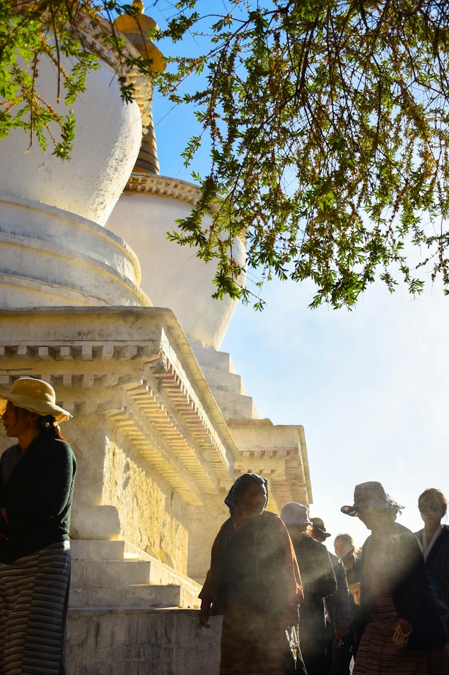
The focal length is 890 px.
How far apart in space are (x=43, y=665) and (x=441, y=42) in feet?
13.8

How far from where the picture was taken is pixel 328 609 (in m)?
6.70

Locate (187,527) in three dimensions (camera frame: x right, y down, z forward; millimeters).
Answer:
(-525, 2671, 12523)

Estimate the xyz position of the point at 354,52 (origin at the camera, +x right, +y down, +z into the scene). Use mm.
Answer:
(753, -1648, 5257)

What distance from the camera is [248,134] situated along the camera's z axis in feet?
17.0

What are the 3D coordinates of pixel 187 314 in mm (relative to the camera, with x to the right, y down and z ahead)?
(-641, -401, 15680)

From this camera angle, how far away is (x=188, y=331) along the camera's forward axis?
15473 millimetres

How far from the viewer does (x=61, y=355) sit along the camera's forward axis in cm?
781

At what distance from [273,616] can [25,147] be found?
23.6 feet

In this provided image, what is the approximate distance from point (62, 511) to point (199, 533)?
9.20 m

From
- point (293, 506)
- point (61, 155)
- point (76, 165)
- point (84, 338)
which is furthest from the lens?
point (76, 165)

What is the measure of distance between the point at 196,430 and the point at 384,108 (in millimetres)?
5311

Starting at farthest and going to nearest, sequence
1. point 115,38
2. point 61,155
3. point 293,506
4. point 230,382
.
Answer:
point 230,382 > point 293,506 > point 61,155 > point 115,38

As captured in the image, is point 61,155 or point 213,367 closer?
point 61,155

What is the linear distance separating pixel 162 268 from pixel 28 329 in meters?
8.07

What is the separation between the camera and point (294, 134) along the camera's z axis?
536 cm

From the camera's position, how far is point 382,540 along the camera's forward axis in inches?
193

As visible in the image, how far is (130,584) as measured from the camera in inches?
280

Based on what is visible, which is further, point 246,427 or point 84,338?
point 246,427

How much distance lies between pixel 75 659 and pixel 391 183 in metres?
4.07

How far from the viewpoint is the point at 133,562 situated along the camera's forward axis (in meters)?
7.23

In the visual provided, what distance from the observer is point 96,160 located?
11288 millimetres

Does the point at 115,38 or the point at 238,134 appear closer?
the point at 115,38
